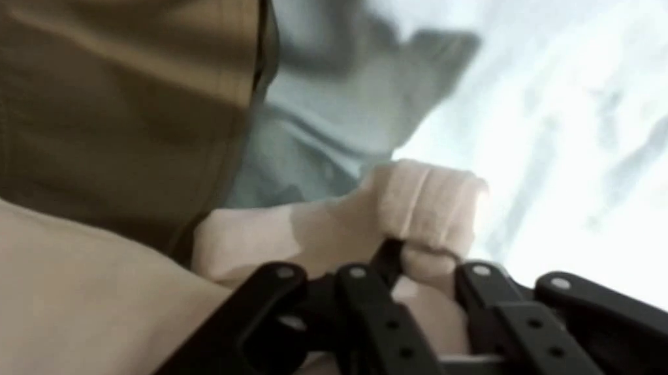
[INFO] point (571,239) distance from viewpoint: 0.269 meters
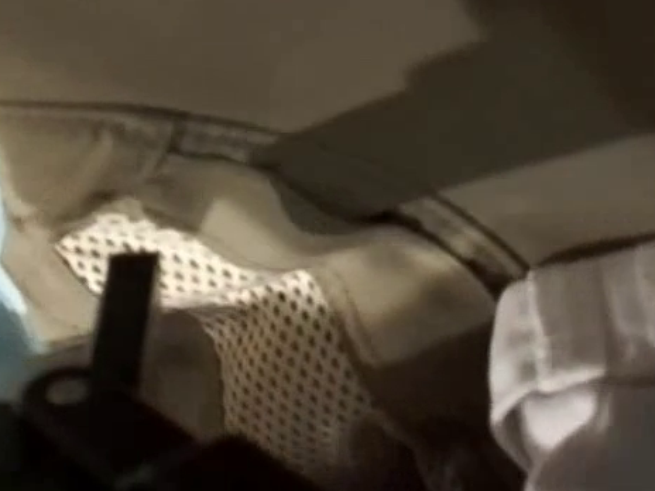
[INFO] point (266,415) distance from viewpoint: 0.203 meters
